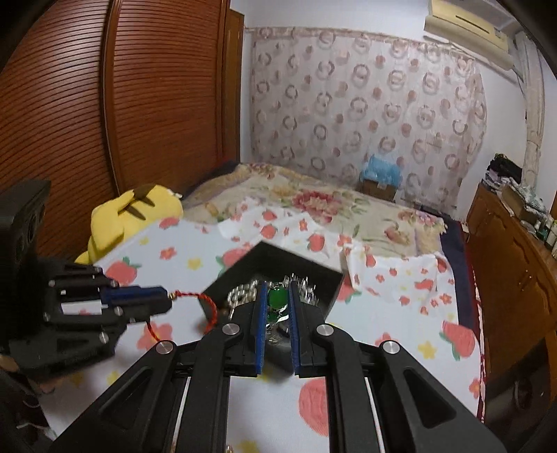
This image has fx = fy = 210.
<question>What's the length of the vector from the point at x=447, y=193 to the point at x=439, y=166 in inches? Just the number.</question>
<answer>10.5</answer>
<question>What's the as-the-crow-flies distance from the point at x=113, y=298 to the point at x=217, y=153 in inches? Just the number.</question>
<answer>50.7</answer>
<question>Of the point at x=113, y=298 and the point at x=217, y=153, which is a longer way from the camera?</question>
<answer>point at x=217, y=153</answer>
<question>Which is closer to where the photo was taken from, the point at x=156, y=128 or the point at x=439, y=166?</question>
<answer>point at x=156, y=128</answer>
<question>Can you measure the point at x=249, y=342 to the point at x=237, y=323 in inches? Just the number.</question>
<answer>0.4</answer>
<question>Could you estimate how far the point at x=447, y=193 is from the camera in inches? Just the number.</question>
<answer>57.6</answer>
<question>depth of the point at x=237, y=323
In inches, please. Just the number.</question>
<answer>3.3</answer>
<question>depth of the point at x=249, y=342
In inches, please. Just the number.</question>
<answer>3.0</answer>
